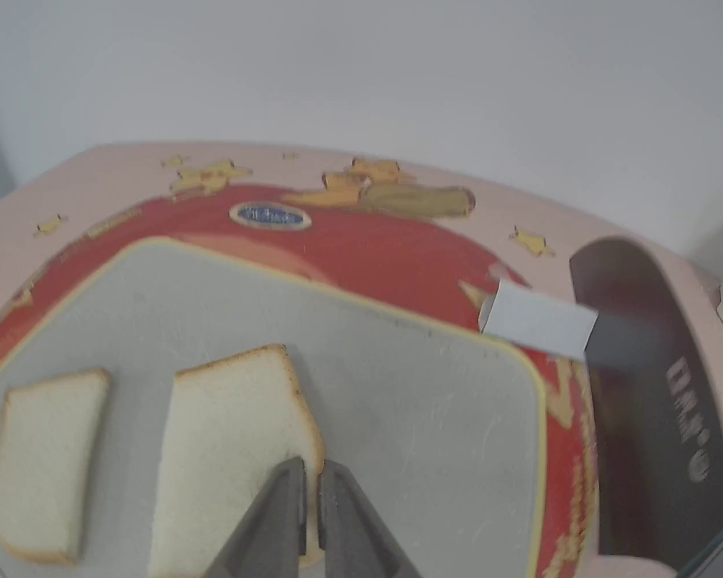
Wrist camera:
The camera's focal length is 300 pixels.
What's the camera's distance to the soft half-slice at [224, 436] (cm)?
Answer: 8.7cm
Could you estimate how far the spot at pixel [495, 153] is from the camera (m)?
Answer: 0.319m
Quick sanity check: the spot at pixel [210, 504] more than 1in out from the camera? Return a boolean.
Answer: true
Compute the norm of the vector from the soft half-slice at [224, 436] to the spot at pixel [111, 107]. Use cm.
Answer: 54.4cm
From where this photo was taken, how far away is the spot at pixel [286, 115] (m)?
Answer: 0.330m
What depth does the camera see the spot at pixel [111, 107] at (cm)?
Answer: 33.1cm
